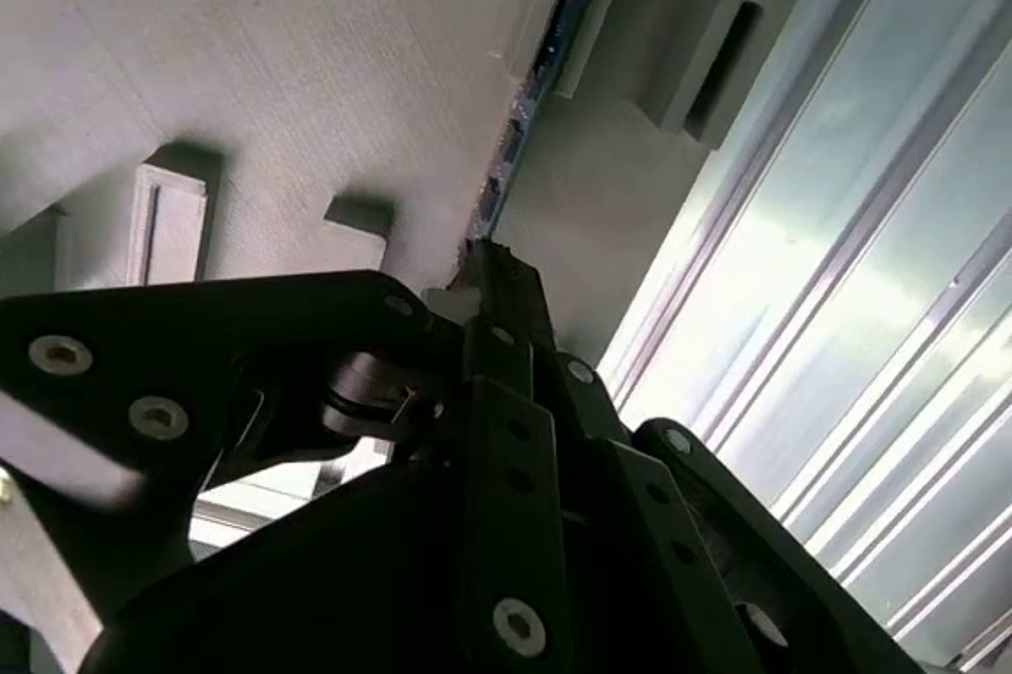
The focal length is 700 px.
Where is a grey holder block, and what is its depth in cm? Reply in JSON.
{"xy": [178, 176], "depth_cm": 17.4}
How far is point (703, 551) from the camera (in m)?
0.090
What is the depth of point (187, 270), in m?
0.190
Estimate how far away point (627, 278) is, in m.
0.199
